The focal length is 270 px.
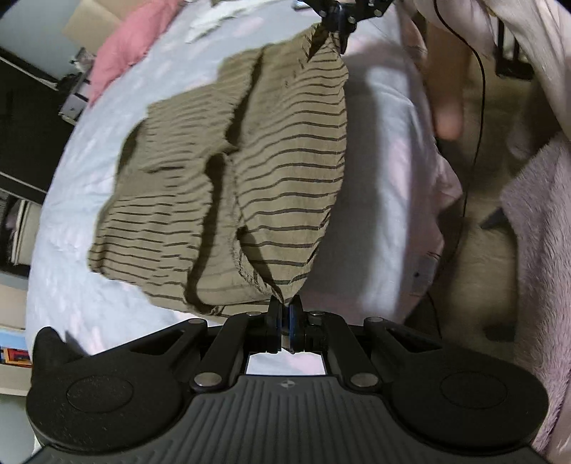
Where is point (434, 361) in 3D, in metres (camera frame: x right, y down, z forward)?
(0.041, 0.033, 0.061)

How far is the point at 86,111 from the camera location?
3.542 ft

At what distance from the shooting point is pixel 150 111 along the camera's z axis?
1.257 feet

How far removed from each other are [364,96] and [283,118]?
3.79 inches

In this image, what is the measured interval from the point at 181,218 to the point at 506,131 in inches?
32.91

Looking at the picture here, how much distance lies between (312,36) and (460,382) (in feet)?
0.979

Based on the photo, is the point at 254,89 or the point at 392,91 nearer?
the point at 392,91

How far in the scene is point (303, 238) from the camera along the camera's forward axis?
15.9 centimetres

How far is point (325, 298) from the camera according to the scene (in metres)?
0.196

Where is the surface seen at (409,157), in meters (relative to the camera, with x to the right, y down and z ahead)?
(0.098, -0.068, 0.195)

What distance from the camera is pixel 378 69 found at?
0.226 metres

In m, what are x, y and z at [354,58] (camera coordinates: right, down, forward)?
(0.074, -0.206, 0.243)

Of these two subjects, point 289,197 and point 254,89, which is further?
point 254,89

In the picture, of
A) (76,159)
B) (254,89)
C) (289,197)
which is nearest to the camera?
(289,197)

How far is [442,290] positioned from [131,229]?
0.603 meters

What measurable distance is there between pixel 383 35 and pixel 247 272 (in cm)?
31.9

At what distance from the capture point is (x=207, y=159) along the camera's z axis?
0.249 m

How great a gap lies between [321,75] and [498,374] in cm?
22.2

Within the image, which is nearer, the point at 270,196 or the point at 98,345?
the point at 270,196

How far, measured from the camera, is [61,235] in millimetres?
601

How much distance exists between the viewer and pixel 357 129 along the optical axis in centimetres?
21.8

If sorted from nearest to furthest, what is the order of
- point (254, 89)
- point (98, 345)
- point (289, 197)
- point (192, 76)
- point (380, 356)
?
point (380, 356) < point (289, 197) < point (254, 89) < point (98, 345) < point (192, 76)

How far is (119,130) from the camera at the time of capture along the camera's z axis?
0.543m
